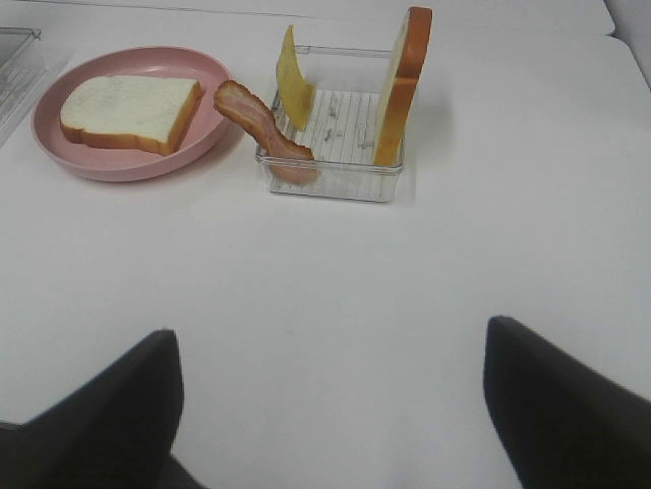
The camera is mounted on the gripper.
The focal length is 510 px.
### Compared with the jaws, is the bacon at (236, 102) on the left or the right?
left

### From the fingertips, how far forward (along the gripper axis) is the bacon at (236, 102)?
35.7 cm

### in my own camera frame should I move up or down so I'm pointing straight at the bacon at (236, 102)
up

